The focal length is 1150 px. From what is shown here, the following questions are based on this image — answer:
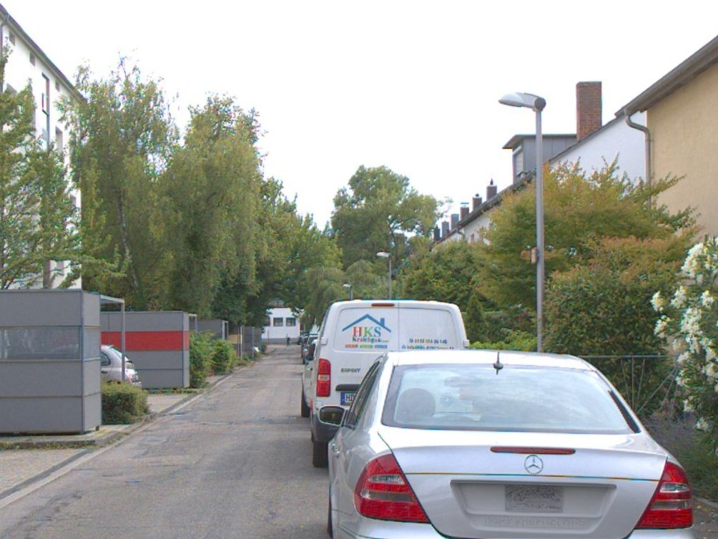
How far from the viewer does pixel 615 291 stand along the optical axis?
594 inches

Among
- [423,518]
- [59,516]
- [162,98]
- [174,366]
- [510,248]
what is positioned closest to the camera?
[423,518]

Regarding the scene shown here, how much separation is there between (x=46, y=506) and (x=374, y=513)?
263 inches

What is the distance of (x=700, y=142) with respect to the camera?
2136 cm

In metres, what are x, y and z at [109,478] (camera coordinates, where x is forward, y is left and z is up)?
(13.24, 2.91, -2.32)

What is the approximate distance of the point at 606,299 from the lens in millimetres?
15008

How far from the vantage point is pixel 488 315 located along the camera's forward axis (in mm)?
28943

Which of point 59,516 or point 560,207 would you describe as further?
point 560,207

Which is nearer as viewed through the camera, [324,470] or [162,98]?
[324,470]

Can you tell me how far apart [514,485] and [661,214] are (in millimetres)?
15069

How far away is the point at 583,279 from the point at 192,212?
35432 mm

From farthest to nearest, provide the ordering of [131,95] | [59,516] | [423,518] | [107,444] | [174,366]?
[131,95] → [174,366] → [107,444] → [59,516] → [423,518]

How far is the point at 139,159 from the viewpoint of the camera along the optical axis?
47.1 m

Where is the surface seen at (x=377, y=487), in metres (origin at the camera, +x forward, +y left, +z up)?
(5.29, -0.09, -0.96)

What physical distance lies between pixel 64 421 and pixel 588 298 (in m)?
8.72

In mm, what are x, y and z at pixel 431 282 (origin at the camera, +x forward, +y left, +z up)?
(35154, -2191, -383)

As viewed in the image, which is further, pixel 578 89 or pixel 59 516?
pixel 578 89

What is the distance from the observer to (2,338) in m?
18.5

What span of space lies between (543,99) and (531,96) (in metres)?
0.18

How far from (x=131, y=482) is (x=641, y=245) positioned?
8.62 m

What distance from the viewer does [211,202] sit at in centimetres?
4893

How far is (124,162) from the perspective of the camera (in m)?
47.3

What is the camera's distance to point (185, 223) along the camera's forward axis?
4835 cm
